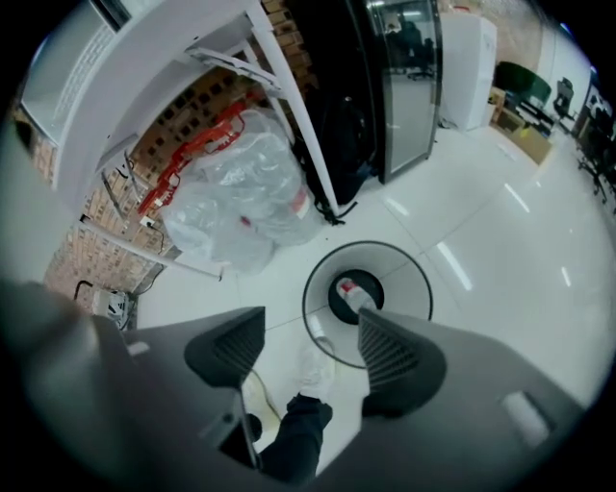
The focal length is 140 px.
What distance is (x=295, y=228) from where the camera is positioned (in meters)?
0.538

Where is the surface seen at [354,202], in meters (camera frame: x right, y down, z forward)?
(0.205, -0.179, 0.651)

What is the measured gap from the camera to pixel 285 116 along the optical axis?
1.711ft

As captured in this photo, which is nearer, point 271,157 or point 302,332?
point 271,157

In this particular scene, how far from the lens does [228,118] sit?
0.305 m

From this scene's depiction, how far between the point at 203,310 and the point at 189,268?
1.089 feet

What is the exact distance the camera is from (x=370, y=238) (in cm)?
56.3

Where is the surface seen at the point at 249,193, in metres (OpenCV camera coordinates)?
(-0.157, -0.121, 0.348)

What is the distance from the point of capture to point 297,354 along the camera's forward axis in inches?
18.13

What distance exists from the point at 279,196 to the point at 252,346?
375mm

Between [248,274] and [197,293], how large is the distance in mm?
489

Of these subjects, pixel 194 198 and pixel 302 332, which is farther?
pixel 302 332

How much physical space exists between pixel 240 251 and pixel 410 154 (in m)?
0.838

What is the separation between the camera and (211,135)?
0.753ft

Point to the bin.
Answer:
(416, 281)

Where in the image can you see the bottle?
(353, 294)

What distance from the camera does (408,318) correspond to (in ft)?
0.204

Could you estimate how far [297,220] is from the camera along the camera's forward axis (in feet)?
1.690
